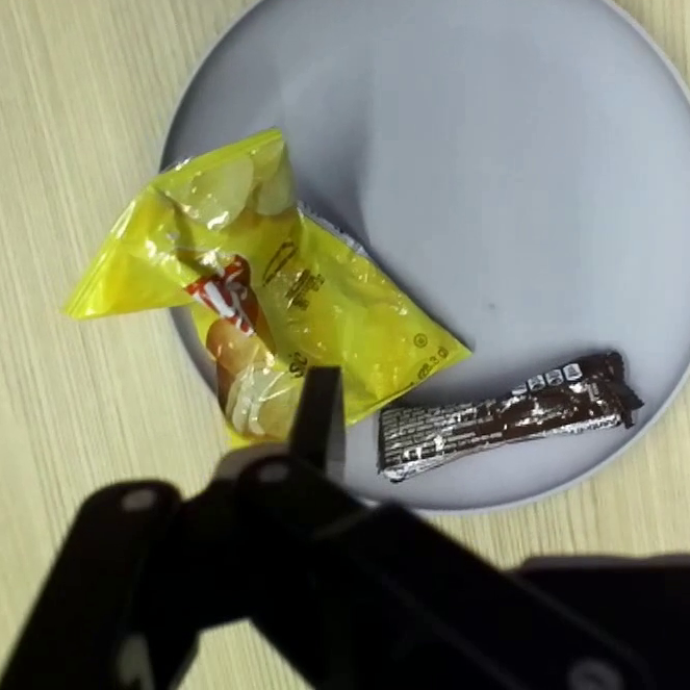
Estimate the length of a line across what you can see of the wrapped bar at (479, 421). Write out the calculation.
Real size ≈ 12.3 cm
Edges: (378, 446), (627, 386)
Size in the image = √((627 - 378)² + (446 - 386)²) = 256 px
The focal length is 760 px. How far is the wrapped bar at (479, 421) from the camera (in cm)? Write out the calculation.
Distance from the camera = focal length · real size / size in the image = 760 · 12.3 / 256 = 36.5 cm
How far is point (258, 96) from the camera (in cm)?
36.5
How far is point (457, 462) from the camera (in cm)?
37.7
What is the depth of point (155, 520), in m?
0.104
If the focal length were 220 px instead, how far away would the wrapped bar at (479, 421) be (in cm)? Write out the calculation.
Distance from the camera = focal length · real size / size in the image = 220 · 12.3 / 256 = 10.6 cm
